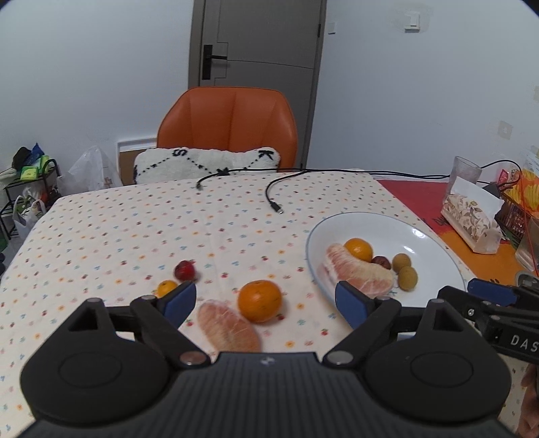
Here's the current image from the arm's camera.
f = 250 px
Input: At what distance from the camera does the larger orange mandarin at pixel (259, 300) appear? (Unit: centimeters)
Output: 21.1 cm or so.
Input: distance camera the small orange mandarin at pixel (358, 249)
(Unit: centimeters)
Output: I'd estimate 27.2 cm.
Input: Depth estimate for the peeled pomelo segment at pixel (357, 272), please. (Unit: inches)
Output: Looks like 9.7 in.
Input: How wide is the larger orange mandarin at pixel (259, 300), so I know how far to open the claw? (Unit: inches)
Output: roughly 1.6 in
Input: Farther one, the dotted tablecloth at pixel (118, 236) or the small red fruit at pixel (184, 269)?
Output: It would be the dotted tablecloth.
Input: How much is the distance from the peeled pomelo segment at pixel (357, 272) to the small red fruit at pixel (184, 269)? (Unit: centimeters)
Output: Close to 18.0 cm.
